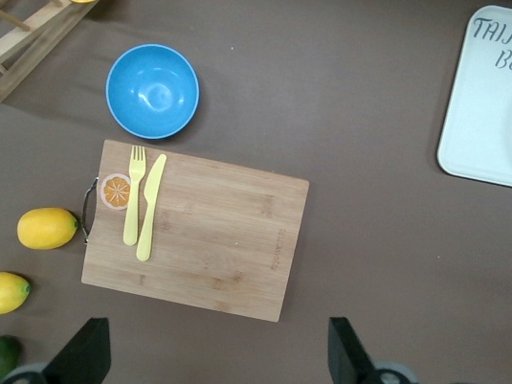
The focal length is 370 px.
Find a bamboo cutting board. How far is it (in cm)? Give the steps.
Position in the image: (194, 230)
Edge pixels: (96, 210), (293, 252)
Size in the image = √((293 - 96)² + (252 - 210)²) = 201 px
True size ≈ 32.1 cm
Distance from the camera = focal length · true size / size in the image = 370 · 32.1 / 201 = 59.1 cm
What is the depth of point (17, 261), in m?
0.610
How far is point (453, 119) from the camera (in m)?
0.584
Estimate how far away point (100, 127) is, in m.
0.591
